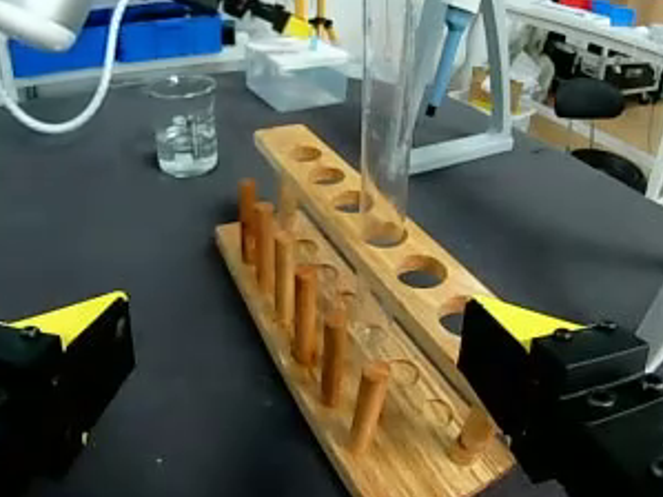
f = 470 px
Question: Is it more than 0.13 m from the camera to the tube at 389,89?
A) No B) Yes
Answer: B) Yes

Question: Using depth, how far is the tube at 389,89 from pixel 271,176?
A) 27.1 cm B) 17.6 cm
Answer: A) 27.1 cm

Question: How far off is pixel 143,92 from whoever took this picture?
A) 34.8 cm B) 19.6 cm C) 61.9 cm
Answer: C) 61.9 cm

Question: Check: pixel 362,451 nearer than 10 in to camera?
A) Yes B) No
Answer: A) Yes

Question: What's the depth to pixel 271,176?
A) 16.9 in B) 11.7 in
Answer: A) 16.9 in

